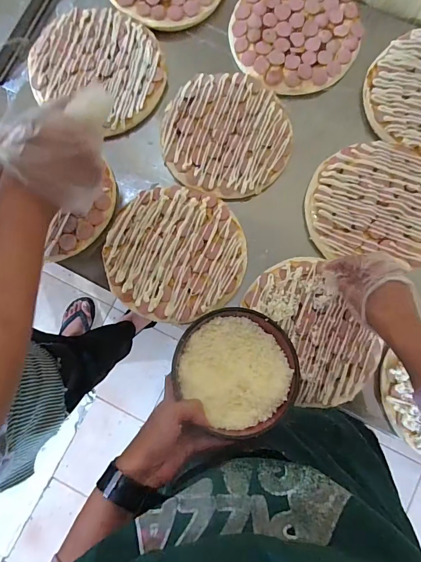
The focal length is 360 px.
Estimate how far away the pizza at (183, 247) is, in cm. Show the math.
Edges: (101, 255), (247, 255)
Physical size: about 21.1 cm
Size in pixels = 247 - 101 = 146 px
Distance = focal length * physical size / size in pixels = 360 * 21.1 / 146 = 52.0 cm
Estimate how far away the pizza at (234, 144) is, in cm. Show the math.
Edges: (160, 136), (292, 136)
Physical size: about 20.0 cm
Size in pixels = 292 - 160 = 132 px
Distance = focal length * physical size / size in pixels = 360 * 20.0 / 132 = 54.5 cm
